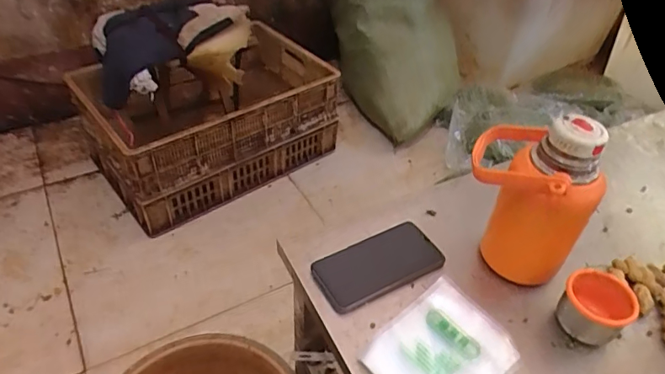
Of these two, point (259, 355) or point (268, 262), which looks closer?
point (259, 355)

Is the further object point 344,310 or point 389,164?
point 389,164

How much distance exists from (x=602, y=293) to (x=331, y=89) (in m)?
1.002

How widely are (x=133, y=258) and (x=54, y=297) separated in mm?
187

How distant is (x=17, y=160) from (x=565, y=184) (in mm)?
1603

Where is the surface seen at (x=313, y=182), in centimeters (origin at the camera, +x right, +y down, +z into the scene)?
(-5.4, -1.3, 140.3)

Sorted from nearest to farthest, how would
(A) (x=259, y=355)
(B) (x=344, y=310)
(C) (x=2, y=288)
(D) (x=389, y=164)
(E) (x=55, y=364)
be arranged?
1. (B) (x=344, y=310)
2. (A) (x=259, y=355)
3. (E) (x=55, y=364)
4. (C) (x=2, y=288)
5. (D) (x=389, y=164)

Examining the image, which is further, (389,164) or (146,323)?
(389,164)

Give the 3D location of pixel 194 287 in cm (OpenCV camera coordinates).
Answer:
(-32.1, 23.3, 113.4)

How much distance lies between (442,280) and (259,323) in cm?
59.4

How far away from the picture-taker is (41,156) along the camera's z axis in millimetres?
1582

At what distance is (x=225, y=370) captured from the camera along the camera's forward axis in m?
0.885

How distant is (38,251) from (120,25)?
596mm

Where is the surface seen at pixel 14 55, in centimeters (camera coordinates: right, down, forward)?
(-100.1, -41.5, 154.0)

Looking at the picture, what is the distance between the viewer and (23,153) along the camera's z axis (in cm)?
155.3

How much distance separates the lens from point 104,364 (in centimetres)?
100.9

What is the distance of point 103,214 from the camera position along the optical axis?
1330mm

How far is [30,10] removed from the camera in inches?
58.64

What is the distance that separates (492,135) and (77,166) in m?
1.312

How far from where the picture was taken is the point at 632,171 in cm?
79.5

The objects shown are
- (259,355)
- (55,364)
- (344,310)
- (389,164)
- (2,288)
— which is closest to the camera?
(344,310)

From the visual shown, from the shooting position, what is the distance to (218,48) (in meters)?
1.168

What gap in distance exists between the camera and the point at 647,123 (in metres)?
0.901
